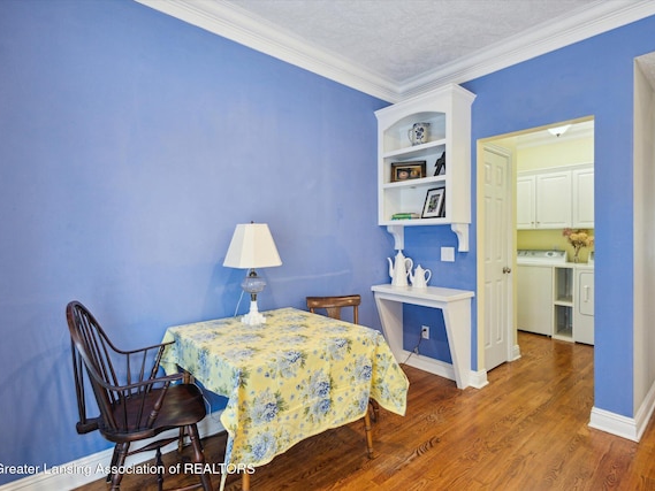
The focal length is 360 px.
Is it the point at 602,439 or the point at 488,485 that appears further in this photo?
the point at 602,439

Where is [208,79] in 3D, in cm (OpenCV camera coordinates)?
(-77, -108, 236)

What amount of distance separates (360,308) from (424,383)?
843 millimetres

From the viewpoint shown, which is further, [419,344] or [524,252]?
[524,252]

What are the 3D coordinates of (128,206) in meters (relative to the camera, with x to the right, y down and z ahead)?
(-1.12, -0.22, 2.05)

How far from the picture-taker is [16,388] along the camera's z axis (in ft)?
5.65

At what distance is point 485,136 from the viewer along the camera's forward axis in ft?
9.86

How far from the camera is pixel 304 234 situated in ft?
9.51

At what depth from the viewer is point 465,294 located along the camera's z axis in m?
3.03

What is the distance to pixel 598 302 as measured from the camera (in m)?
2.41

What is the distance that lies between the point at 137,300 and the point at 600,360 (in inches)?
116

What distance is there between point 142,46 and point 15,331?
1.66 metres

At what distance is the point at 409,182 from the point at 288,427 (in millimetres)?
2292

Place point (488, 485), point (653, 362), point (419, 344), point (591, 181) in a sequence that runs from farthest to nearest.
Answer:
1. point (591, 181)
2. point (419, 344)
3. point (653, 362)
4. point (488, 485)

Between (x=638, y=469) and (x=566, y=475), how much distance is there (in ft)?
1.32

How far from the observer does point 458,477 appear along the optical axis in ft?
6.27

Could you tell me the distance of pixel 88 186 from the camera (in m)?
1.91

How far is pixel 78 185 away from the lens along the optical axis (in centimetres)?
189

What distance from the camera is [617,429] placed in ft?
7.52

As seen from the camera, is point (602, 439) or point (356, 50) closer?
point (602, 439)

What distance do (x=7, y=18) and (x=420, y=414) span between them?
3277mm

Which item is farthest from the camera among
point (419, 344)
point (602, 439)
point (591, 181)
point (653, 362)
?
point (591, 181)

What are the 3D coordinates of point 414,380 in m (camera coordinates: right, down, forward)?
(0.79, 1.21, 3.26)
